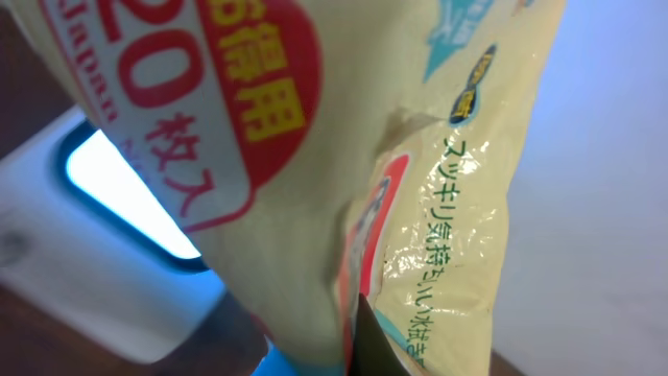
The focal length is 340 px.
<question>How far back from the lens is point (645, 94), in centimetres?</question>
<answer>It's 15.1 cm away.</answer>
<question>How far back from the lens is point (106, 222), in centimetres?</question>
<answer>It's 13.0 cm away.</answer>
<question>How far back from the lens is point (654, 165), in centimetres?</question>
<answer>It's 16.9 cm away.</answer>
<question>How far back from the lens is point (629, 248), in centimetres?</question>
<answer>It's 20.4 cm away.</answer>
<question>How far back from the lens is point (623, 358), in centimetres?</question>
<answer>It's 27.2 cm away.</answer>
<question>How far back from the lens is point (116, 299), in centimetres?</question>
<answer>It's 14.2 cm away.</answer>
